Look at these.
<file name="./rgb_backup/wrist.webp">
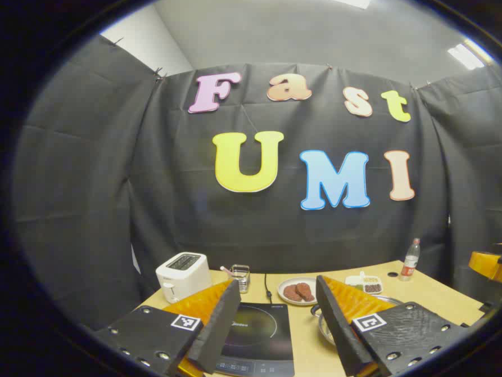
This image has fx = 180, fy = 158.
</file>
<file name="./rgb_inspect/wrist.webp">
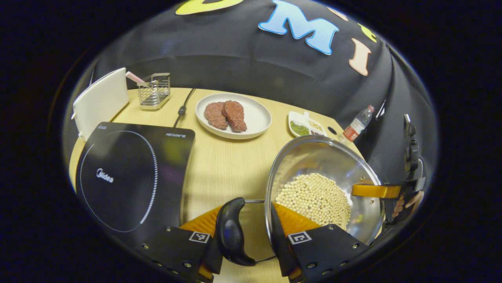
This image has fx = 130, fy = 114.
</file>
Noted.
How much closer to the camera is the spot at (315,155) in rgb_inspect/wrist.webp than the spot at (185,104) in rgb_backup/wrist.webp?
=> 71.5 cm.
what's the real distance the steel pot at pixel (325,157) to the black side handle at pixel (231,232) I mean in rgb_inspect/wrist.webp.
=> Around 23.8 cm.
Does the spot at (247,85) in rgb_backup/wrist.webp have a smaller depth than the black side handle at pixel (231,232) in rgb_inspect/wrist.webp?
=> No.
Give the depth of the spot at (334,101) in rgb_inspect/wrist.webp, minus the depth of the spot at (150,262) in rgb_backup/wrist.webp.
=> -34.6 cm.
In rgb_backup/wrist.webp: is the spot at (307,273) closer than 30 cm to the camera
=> No.
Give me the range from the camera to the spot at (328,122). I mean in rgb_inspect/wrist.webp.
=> Around 55.7 cm.
